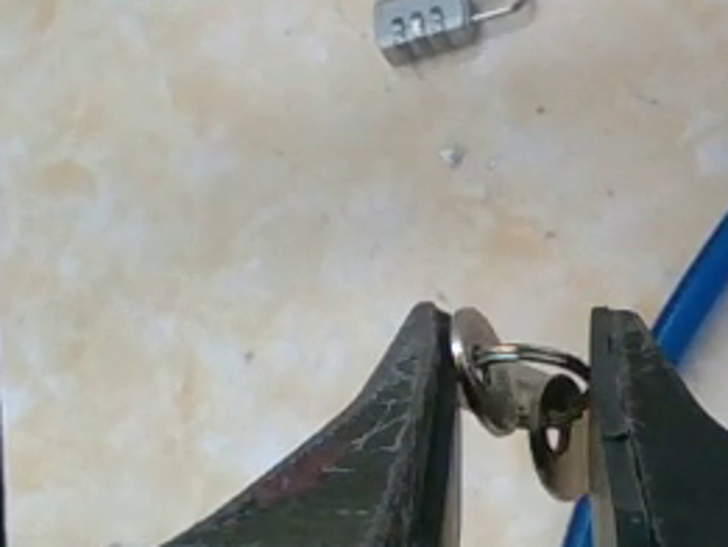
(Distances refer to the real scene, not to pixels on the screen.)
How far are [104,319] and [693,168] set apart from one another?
0.20m

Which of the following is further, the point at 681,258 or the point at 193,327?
the point at 193,327

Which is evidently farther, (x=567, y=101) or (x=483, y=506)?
(x=567, y=101)

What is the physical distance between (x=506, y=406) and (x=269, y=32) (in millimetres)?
320

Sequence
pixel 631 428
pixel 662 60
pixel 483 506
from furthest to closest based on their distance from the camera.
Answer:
1. pixel 662 60
2. pixel 483 506
3. pixel 631 428

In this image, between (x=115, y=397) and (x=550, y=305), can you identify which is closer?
(x=550, y=305)

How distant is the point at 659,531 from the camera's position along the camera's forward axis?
0.262 ft

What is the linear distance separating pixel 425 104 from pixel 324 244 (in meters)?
0.06

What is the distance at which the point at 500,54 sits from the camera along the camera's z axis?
15.69 inches

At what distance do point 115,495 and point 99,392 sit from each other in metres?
0.04

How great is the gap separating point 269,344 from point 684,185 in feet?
0.46

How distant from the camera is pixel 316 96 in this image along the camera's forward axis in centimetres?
41.9

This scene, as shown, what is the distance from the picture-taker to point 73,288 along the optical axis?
427 millimetres

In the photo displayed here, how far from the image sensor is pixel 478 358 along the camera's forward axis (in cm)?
13.8

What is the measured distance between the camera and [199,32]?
0.45m

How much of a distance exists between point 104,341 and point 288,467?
32.6 cm

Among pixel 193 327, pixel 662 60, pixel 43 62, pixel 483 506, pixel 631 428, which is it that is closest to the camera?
pixel 631 428

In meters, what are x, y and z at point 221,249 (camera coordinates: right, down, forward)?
(-0.045, -0.008, 0.411)

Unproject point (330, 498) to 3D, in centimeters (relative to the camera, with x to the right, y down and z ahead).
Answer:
(-0.2, 1.6, 9.0)

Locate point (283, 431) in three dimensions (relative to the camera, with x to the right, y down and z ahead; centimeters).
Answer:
(-2.3, 4.7, 38.0)

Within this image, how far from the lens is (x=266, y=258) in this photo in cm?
40.3

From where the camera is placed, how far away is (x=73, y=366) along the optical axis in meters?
0.41

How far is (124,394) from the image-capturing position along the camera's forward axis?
0.40m
